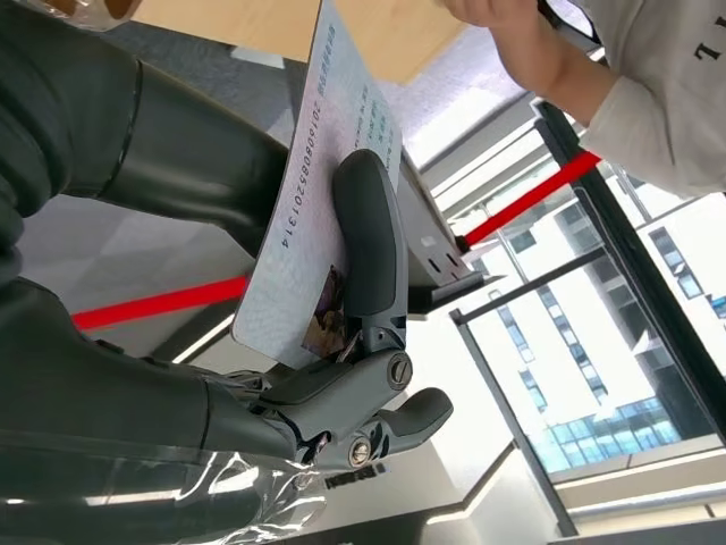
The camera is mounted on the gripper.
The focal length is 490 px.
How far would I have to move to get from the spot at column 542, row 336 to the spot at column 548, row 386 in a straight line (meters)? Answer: 0.428 meters.
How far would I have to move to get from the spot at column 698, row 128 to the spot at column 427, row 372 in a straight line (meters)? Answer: 3.050 meters.
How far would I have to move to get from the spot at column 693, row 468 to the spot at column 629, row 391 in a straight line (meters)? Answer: 0.668 meters.
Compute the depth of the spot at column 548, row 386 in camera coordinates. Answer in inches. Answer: 161.9 inches.
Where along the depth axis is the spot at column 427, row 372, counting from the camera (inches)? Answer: 142.1 inches.
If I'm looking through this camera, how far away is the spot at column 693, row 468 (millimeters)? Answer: 3533 millimeters.
